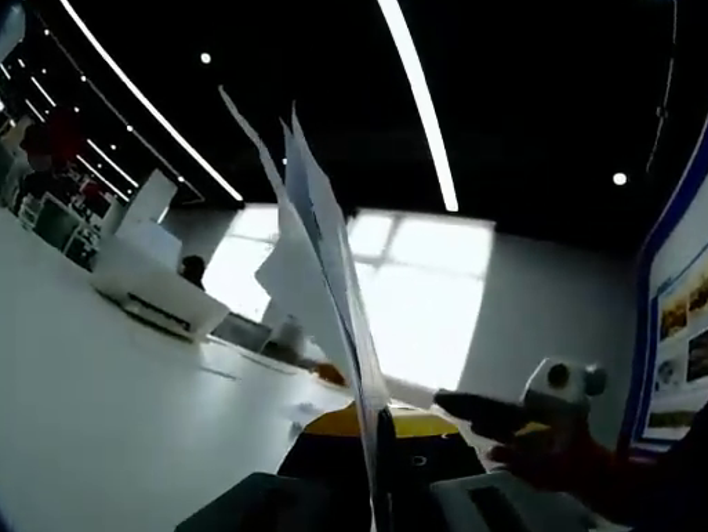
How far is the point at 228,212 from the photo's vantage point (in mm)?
4872

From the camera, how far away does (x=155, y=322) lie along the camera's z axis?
1.855 feet

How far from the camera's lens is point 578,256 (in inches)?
85.37

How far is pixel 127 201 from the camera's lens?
4.512 m

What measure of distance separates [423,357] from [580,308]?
1498mm

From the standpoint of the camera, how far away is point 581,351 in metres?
1.784

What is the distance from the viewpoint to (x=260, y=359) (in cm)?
109.1

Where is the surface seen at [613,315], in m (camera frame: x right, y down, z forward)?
(2.255, 0.431, 1.756)

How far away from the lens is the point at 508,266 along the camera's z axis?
8.074ft

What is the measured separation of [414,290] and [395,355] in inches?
25.64

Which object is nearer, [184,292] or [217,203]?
[184,292]

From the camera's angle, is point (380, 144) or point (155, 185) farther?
point (155, 185)

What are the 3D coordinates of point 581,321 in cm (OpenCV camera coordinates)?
(194.2, 47.2, 189.9)

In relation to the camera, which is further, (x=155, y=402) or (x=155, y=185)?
(x=155, y=185)

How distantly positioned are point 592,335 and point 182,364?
2713mm

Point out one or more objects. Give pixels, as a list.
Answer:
- papers [320,277]

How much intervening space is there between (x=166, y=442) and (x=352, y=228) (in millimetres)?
3378

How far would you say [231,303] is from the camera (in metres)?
3.661
